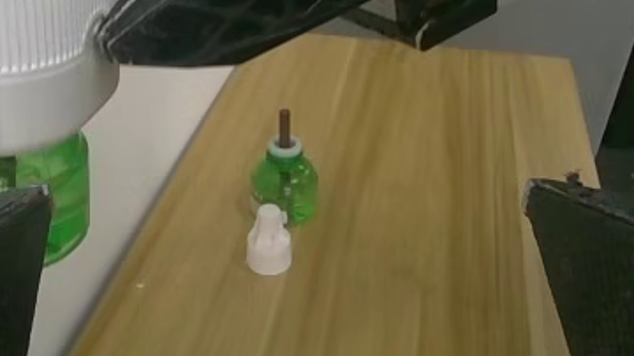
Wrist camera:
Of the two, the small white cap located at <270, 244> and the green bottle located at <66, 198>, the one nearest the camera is the green bottle.
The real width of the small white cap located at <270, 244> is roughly 2.6 centimetres.
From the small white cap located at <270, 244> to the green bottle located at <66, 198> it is 24.7 centimetres.
